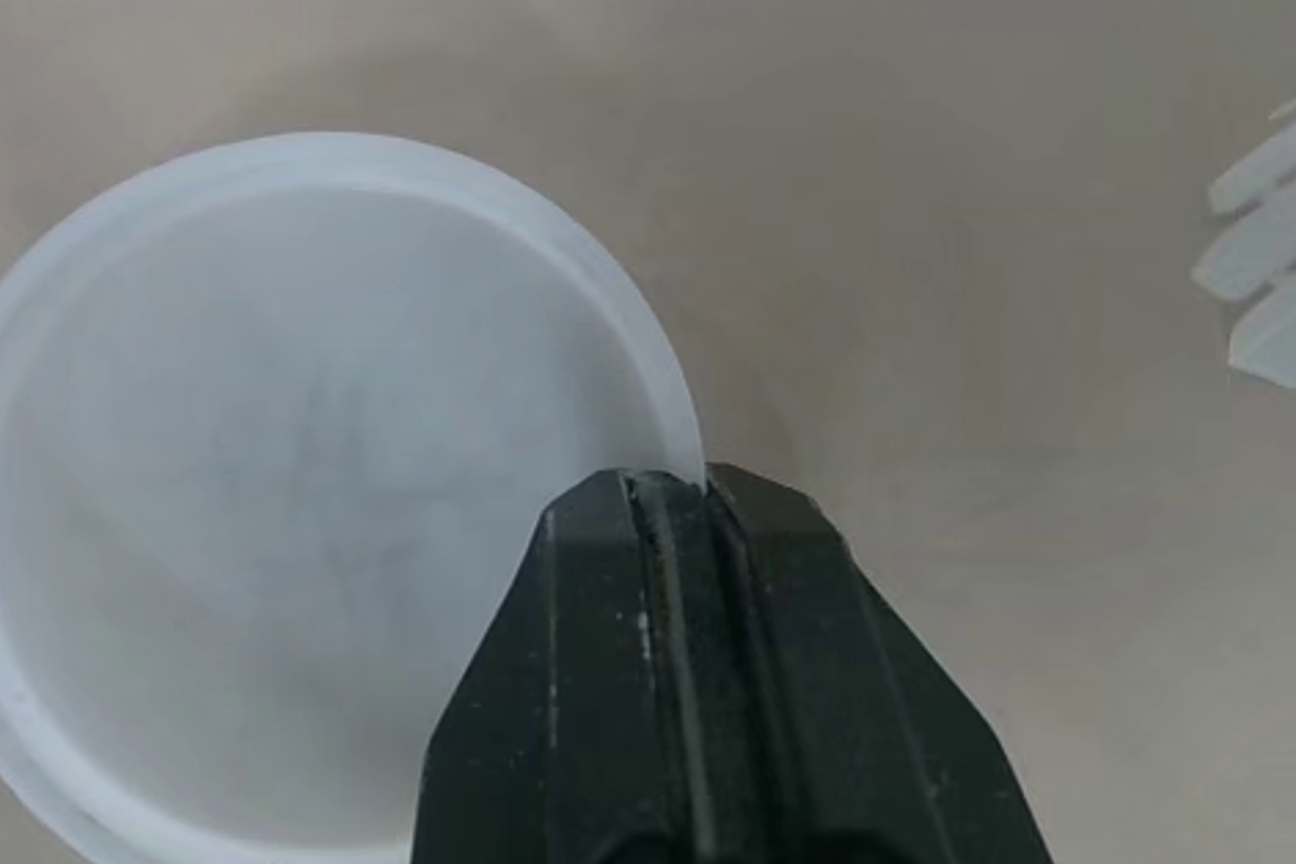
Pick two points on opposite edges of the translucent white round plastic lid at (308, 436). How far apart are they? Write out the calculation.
Actual size ≈ 6.7 cm
Edge pixels: (47, 822), (490, 169)
Apparent size = √((490 − 47)² + (822 − 169)²) = 789 px
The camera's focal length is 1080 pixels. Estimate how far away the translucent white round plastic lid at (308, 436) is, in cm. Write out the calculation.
Depth = focal length × actual size ÷ apparent size = 1080 × 6.7 ÷ 789 = 9.2 cm
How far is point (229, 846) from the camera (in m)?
0.095
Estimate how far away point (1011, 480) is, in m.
0.105
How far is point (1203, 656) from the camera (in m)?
0.105
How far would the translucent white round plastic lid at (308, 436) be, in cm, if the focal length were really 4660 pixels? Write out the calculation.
Depth = focal length × actual size ÷ apparent size = 4660 × 6.7 ÷ 789 = 39.6 cm
